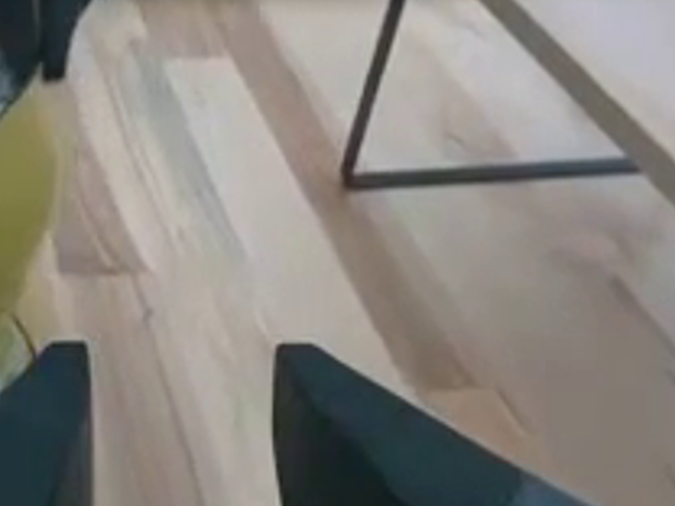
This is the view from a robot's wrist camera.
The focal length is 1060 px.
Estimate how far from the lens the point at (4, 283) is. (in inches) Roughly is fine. About 10in.
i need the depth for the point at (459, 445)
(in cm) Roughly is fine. About 9cm.
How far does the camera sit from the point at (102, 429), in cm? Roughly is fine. About 40cm.
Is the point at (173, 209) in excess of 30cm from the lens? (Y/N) Y.
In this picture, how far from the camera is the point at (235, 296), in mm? About 481mm.
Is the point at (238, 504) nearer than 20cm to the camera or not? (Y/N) N.
